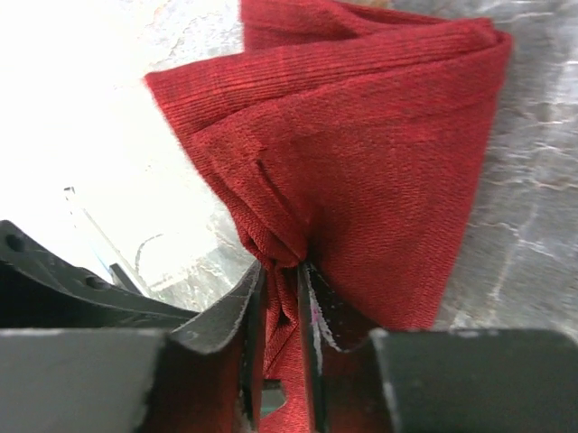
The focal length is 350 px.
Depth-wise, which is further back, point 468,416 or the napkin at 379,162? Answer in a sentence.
In this photo, of point 468,416 and the napkin at 379,162, the more distant one is the napkin at 379,162.

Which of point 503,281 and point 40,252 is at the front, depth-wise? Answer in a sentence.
Of point 503,281 and point 40,252, nearest the camera position is point 503,281.

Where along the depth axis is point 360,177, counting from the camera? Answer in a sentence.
From the viewpoint of this photo, point 360,177 is 10.6 cm away.

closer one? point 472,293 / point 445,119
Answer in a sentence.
When point 472,293 and point 445,119 are compared by distance to the camera, the closer is point 445,119.

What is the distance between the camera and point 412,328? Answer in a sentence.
Point 412,328 sits 12.5 cm from the camera.

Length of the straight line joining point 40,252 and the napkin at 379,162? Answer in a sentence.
Going straight from point 40,252 to the napkin at 379,162 covers 13.2 cm.

